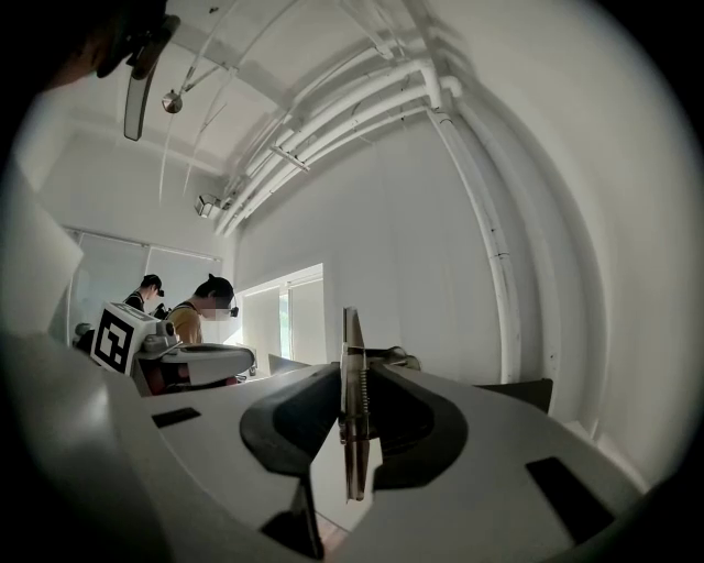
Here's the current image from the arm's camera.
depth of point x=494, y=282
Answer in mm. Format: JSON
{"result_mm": 592}
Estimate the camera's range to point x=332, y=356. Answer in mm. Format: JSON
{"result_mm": 1109}
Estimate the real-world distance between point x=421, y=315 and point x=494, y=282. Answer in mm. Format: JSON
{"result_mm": 388}
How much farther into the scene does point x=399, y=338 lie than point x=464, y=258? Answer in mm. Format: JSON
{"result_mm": 137}
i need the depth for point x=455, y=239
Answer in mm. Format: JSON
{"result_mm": 779}
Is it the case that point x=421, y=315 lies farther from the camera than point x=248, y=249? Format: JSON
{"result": false}
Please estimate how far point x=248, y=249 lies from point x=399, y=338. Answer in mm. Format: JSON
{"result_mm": 2493}
